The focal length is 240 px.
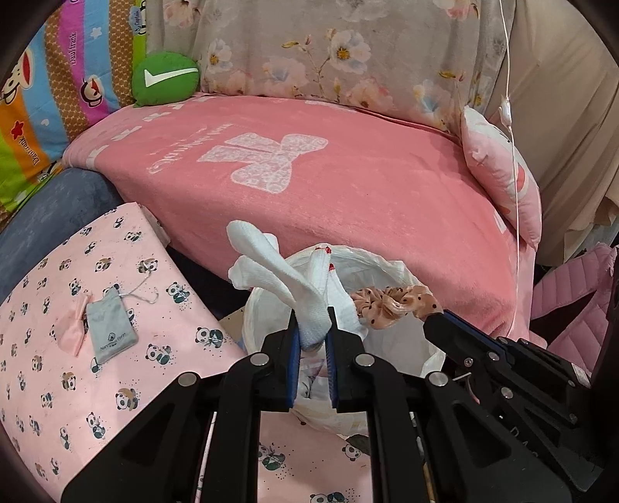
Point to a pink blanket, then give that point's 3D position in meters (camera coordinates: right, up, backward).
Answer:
(348,185), at (0.060, 0.122, -0.414)

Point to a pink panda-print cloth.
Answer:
(77, 348)

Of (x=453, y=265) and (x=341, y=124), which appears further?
(x=341, y=124)

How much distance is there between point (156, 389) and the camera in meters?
0.189

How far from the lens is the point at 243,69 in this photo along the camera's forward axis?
2.497ft

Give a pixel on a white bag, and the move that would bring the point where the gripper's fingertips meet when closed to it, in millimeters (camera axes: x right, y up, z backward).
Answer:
(391, 271), offset (110, 10, -201)

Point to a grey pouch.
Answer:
(110,329)

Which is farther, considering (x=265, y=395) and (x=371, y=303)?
(x=371, y=303)

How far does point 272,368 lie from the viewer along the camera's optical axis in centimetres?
7.6

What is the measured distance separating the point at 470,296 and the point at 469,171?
1.441ft

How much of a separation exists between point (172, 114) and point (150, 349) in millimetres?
797

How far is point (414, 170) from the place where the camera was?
490 millimetres

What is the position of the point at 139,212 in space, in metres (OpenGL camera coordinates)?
(-0.347, 0.082, -0.371)

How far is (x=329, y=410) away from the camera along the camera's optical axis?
7.60 inches

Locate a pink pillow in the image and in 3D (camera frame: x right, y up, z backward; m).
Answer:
(499, 174), at (0.445, 0.191, -0.424)

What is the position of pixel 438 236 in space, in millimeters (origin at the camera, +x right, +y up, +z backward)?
(206, 29, -360)

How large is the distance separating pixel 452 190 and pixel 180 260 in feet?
2.253

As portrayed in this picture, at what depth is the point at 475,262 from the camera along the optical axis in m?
0.336

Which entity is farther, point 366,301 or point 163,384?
point 163,384

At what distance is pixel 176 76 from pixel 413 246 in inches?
46.64

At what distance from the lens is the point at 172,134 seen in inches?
20.27

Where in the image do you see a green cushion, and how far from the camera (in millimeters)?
(165, 79), 696 millimeters

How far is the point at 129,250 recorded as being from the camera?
30.6 cm
